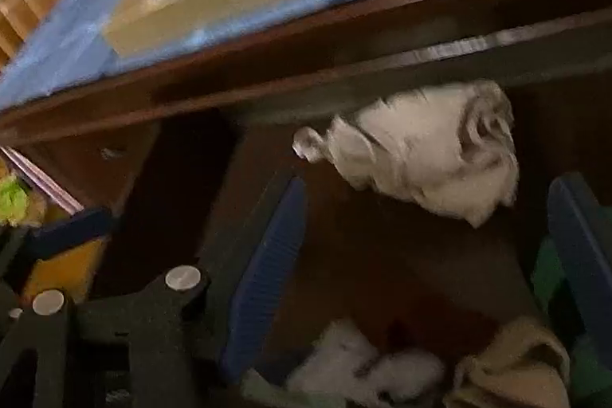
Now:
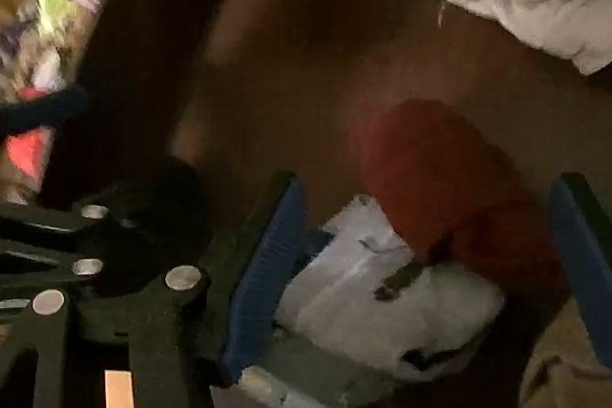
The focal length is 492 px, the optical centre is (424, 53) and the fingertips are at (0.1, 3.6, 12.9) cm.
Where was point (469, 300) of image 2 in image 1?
[421, 364]
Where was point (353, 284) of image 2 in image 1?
[337, 368]
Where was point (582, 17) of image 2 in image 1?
[468, 189]
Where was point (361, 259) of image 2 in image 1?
[341, 355]
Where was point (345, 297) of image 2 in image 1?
[332, 376]
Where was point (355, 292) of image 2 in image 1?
[338, 373]
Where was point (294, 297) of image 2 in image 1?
[296, 380]
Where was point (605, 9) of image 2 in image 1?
[480, 182]
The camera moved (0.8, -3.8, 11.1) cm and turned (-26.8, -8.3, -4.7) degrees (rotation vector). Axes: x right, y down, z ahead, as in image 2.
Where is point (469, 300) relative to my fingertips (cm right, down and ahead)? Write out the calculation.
Same point in image 1: (421, 364)
Lens distortion: too large to triangulate
Depth by eye: about 15.8 cm
Right of the camera: about 1.6 cm
Down from the camera: about 8.7 cm
Offset = (right, down, depth) - fingertips = (1.6, 8.7, 15.8) - (0.1, 3.6, 12.9) = (1.5, 5.1, 2.9) cm
If I closed now, would that point be between the fingertips? no
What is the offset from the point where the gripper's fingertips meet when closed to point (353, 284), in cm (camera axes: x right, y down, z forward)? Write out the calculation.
Same point in image 1: (337, 368)
Lens distortion: too large to triangulate
Depth by eye: about 16.9 cm
Right of the camera: about -2.7 cm
Down from the camera: about 8.7 cm
Offset = (right, down, depth) - fingertips = (-2.7, 8.7, 16.9) - (0.1, 3.6, 12.9) = (-2.8, 5.1, 4.0) cm
If I closed now, would that point be between the fingertips? no
